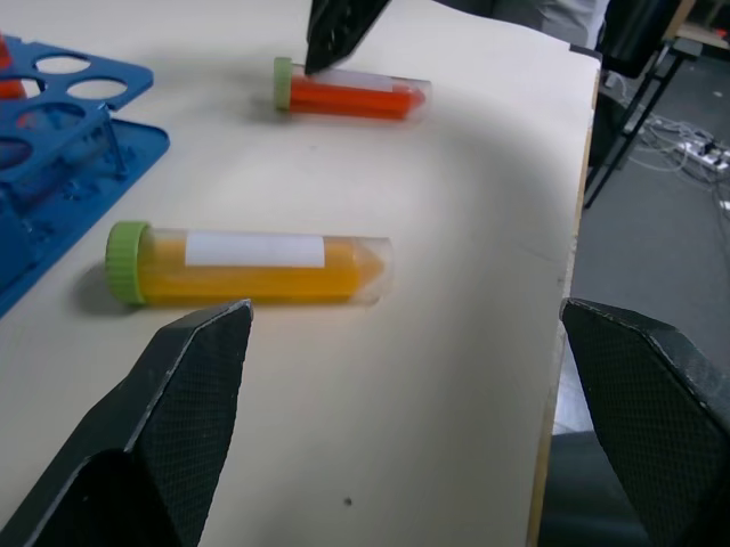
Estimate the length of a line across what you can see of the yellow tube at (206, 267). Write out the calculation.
Physical size ≈ 12.5 cm
Opposite edges: (106, 261), (390, 279)
Size in the image = √((390 − 106)² + (279 − 261)²) = 285 px
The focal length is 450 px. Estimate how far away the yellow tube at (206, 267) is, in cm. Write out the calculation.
Depth = focal length × physical size ÷ size in the image = 450 × 12.5 ÷ 285 = 19.7 cm
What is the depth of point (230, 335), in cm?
8.9
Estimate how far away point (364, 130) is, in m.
0.326
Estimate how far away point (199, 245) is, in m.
0.189
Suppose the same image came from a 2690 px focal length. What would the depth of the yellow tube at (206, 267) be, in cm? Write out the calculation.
Depth = focal length × physical size ÷ size in the image = 2690 × 12.5 ÷ 285 = 118.0 cm
